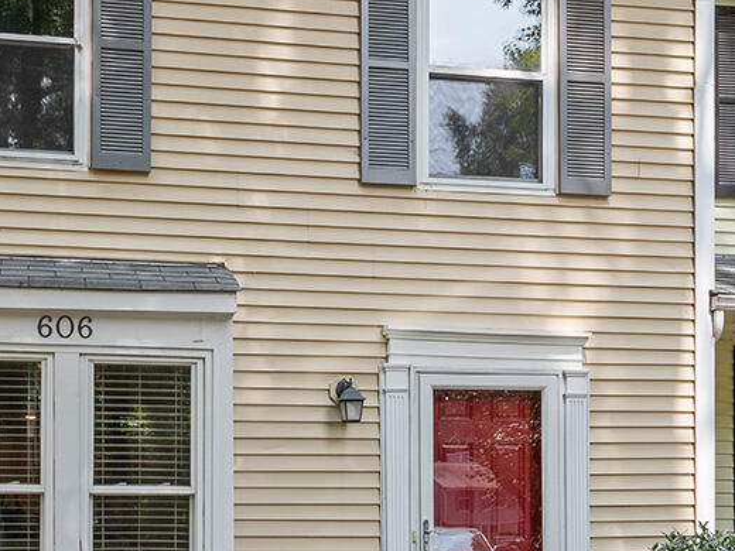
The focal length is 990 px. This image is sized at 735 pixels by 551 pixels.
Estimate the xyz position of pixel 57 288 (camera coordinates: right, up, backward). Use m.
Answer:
(-1.67, -0.07, -5.10)

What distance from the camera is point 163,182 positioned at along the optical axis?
5.74 meters

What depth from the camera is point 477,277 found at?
249 inches

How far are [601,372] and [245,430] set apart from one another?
7.68 feet

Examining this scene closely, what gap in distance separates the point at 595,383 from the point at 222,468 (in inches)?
98.4

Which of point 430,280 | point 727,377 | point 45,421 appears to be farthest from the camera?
point 727,377

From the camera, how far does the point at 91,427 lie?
5.28 m

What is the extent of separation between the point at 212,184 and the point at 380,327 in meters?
1.34

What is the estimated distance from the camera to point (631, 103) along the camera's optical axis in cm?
675

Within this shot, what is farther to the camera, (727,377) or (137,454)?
(727,377)

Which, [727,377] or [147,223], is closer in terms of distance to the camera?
[147,223]

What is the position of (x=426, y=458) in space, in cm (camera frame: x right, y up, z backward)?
(34, -113, -613)

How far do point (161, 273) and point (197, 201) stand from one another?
562 millimetres

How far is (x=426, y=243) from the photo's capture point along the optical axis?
6.23m

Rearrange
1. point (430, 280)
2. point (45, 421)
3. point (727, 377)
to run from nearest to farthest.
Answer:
point (45, 421), point (430, 280), point (727, 377)

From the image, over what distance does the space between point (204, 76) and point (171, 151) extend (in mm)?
501

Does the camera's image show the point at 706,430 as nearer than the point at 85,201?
No

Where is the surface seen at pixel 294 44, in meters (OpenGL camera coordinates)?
(-0.47, 1.41, -6.09)

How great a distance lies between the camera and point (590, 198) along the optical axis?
6591mm

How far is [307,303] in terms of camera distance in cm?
596

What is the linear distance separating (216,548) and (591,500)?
7.98 ft

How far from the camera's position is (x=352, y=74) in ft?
20.3

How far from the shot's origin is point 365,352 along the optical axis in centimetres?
606
